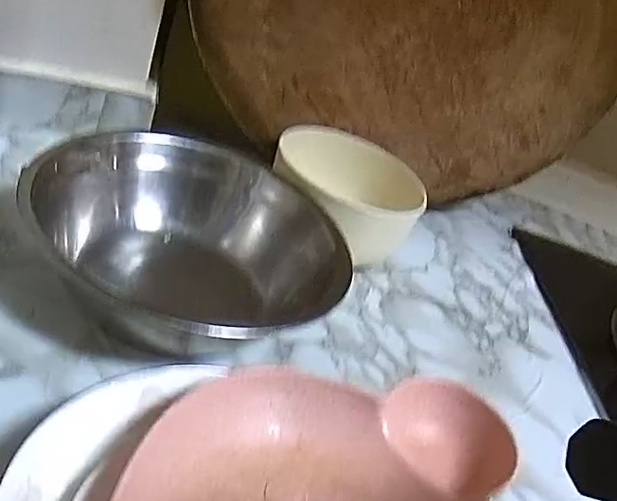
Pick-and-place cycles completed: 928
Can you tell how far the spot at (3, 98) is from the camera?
490 millimeters
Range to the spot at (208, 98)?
563 millimeters
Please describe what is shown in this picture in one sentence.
A shiny metal bowl, a cream-coloured container, a white plate and a pink object with a rounded lobe rest on a marble-patterned countertop, with a large brown board standing behind them.
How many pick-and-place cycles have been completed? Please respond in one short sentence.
A total of 928 pick-and-place cycles have been completed.
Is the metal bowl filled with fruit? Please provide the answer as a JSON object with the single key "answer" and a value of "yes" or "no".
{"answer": "no"}
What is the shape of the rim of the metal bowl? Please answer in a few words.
Round.
